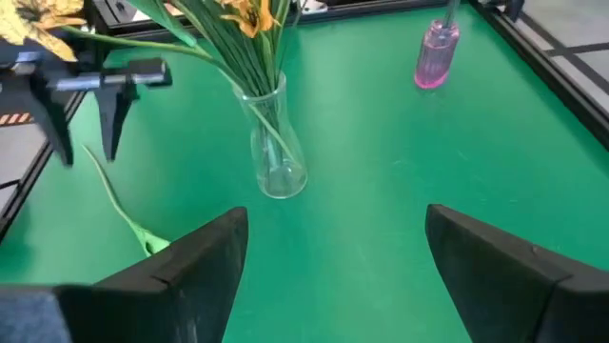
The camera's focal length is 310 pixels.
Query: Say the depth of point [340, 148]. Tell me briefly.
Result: Point [340, 148] sits 40 cm from the camera.
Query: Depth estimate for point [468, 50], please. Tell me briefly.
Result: Point [468, 50] lies at roughly 51 cm from the camera.
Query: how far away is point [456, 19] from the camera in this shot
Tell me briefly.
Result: Point [456, 19] sits 57 cm from the camera.
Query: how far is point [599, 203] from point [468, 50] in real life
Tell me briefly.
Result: Taking depth into account, point [468, 50] and point [599, 203] are 30 cm apart.
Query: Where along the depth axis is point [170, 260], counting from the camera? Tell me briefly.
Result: From the lens, point [170, 260] is about 7 cm away.
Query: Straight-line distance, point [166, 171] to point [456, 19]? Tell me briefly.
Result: In the real scene, point [166, 171] and point [456, 19] are separated by 56 cm, point to point.
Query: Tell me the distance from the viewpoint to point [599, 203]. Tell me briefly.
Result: Point [599, 203] has a depth from the camera of 32 cm.
